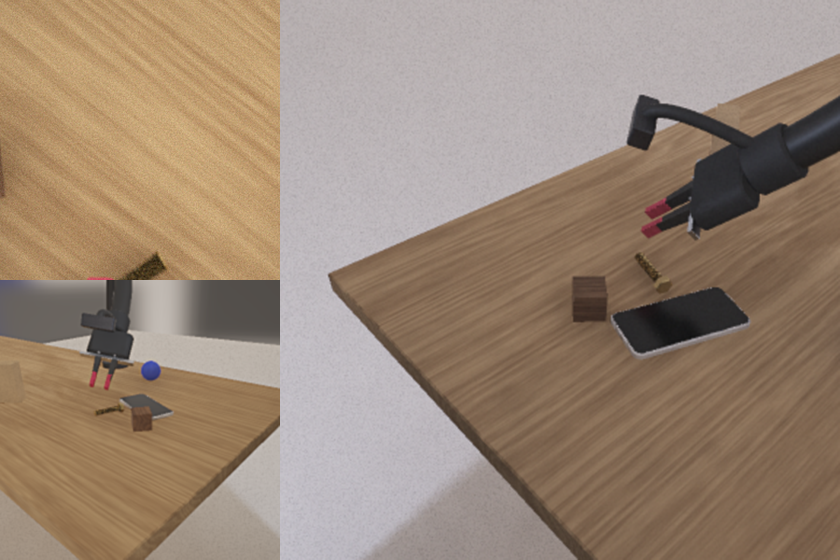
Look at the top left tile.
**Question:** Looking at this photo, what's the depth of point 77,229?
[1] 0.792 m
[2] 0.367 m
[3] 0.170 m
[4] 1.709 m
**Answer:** 3

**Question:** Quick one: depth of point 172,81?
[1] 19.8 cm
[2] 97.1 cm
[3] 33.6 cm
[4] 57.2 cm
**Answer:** 1

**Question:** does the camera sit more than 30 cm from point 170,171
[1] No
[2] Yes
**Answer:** 1

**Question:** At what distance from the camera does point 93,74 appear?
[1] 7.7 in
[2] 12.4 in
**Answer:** 1

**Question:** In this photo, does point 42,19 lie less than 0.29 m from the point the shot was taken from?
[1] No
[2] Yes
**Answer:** 2

